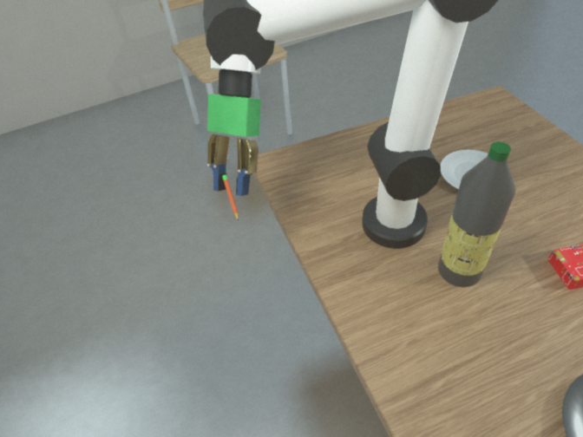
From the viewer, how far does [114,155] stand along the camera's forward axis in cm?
238.8

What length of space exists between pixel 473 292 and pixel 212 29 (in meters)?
0.659

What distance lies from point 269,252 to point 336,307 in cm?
103.4

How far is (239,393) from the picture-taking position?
1465mm

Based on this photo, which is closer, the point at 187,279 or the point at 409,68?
the point at 409,68

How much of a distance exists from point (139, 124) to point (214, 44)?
202.4cm

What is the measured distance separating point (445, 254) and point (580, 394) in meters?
0.313

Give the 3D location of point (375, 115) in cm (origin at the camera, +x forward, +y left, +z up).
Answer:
(248.6, -47.8, 58.5)

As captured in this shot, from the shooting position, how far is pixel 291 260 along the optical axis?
5.978ft

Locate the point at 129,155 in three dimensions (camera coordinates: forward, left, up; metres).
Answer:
(2.380, 0.834, 0.326)

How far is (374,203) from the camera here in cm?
97.5

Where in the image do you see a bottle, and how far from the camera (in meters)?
(477,218), 0.709 meters

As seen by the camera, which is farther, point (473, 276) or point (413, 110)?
point (473, 276)

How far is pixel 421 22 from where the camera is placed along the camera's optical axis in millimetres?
627

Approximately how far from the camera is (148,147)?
2416 mm

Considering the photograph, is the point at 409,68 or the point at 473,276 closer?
the point at 409,68

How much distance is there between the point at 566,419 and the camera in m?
0.651

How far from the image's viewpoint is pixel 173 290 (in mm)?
1767
